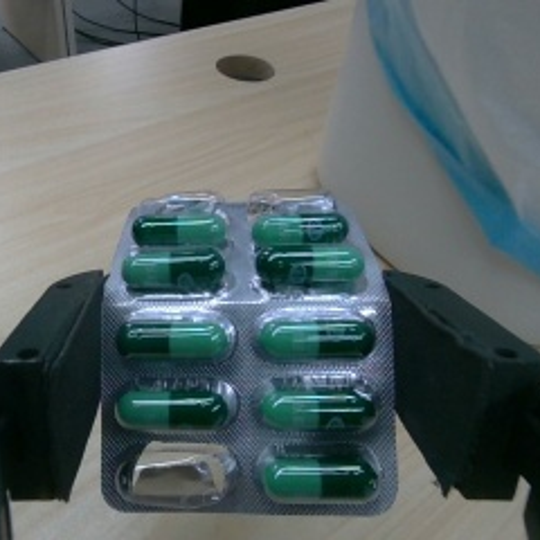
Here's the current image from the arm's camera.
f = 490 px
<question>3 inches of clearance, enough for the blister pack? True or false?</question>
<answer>true</answer>
